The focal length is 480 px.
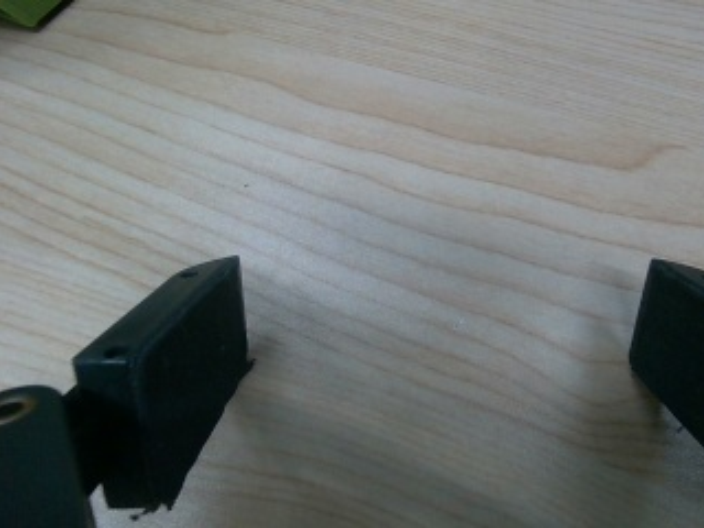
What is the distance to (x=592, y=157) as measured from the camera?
12.0cm

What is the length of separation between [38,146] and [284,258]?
0.258 feet

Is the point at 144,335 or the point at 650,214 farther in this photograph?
the point at 650,214

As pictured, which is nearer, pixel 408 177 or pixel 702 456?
pixel 702 456

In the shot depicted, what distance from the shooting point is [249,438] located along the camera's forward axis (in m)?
0.095

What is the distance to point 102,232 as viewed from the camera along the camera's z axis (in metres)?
0.121

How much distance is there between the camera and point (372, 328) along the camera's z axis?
0.340 feet

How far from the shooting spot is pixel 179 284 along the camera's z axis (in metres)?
0.079

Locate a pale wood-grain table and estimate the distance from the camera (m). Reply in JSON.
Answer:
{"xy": [454, 141], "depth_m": 0.126}

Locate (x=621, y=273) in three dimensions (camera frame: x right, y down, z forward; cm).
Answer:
(6.2, 0.2, 10.5)

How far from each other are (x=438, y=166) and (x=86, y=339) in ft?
0.301

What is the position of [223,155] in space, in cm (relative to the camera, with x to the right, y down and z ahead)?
(-3.4, -2.9, 12.9)

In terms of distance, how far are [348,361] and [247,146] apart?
0.066 metres

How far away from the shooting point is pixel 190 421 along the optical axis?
0.072m

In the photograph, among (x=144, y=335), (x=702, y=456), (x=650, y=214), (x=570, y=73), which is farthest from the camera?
(x=570, y=73)

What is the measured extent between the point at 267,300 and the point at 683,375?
0.082 meters

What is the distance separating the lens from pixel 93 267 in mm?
116

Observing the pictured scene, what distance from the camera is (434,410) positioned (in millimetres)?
95
